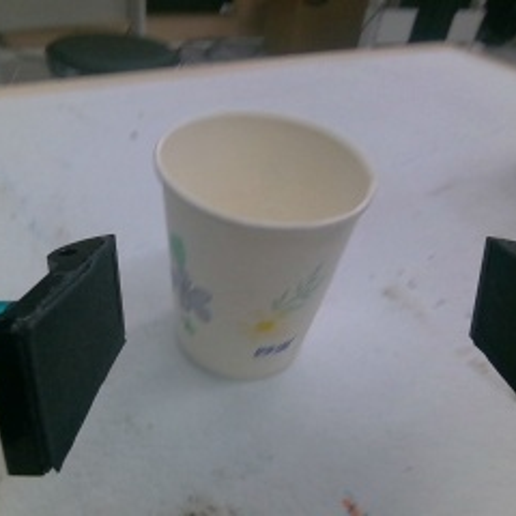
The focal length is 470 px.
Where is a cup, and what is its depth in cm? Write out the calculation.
Pixel: (267, 181)
Opposite edges: (257, 114), (288, 364)
Size in the image = √((288 − 257)² + (364 − 114)²) = 252 px
Physical size ≈ 9.5 cm
Distance from the camera = focal length × physical size ÷ size in the image = 470 × 9.5 ÷ 252 = 17.7 cm
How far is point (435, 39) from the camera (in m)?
1.370
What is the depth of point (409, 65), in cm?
55.7
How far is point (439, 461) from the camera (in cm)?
16.6
